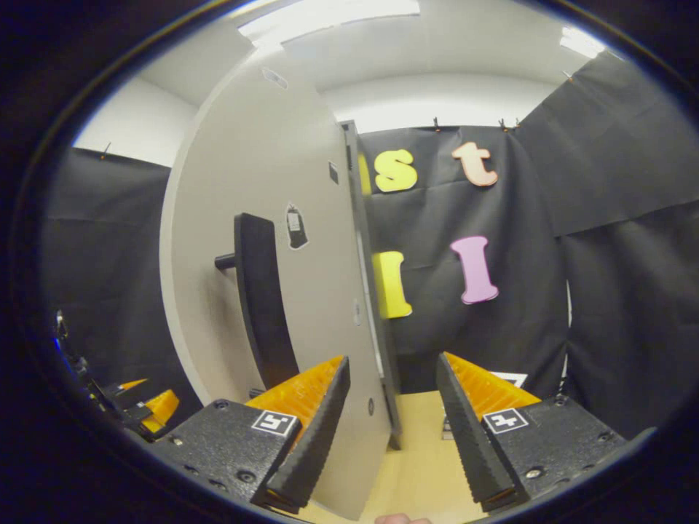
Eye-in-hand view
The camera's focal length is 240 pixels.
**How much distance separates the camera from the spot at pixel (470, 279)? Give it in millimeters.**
~773 millimeters

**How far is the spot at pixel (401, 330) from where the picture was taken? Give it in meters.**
~0.836 meters

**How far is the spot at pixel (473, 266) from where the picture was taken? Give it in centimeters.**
~77.2 centimeters

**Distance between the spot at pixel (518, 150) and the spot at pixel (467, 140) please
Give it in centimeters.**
~25.0 centimeters

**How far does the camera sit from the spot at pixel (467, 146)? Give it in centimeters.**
~82.5 centimeters

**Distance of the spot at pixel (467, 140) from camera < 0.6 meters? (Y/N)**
N

